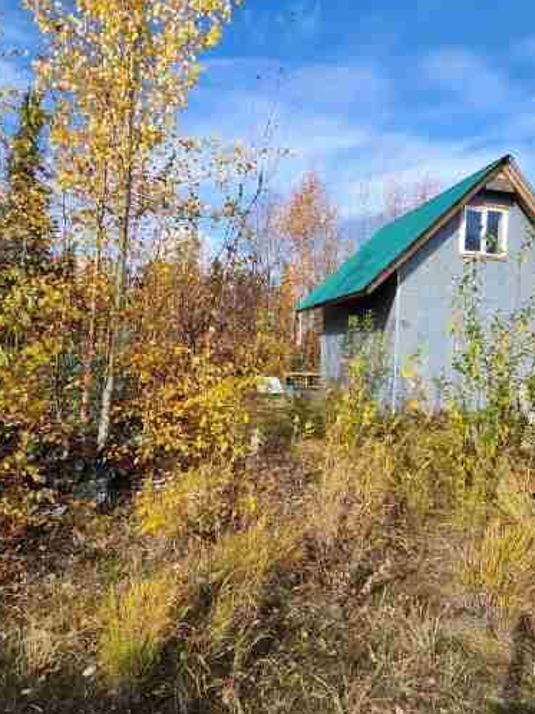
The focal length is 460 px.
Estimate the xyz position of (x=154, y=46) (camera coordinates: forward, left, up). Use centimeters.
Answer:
(394, 95, 262)

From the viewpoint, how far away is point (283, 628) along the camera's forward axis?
2672 mm

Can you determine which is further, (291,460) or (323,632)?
(291,460)

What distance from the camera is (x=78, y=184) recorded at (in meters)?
4.22

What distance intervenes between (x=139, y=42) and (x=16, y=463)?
3512mm

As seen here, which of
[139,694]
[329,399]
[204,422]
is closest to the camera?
[139,694]

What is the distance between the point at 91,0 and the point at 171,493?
405 centimetres

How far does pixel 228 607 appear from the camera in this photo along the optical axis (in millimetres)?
2601

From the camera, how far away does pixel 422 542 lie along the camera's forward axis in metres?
3.59

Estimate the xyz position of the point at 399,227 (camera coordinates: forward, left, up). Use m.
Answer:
(12.07, -3.50, 3.43)

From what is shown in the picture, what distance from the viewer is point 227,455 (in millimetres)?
4582

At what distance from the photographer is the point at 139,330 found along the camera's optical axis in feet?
14.6

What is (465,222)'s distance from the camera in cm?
981

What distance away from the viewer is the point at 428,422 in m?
4.64

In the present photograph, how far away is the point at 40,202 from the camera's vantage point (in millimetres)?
4051

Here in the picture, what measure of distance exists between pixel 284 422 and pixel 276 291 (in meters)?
3.28

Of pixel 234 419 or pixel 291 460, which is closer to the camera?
pixel 234 419

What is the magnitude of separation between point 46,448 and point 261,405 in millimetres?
2967

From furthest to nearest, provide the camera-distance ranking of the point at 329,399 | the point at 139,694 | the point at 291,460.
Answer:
the point at 329,399, the point at 291,460, the point at 139,694

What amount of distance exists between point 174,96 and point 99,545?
376 cm

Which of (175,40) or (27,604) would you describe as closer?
(27,604)

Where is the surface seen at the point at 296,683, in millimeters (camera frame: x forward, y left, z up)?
(2298, -147, -1640)

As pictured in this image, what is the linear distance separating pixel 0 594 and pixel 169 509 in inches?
44.8
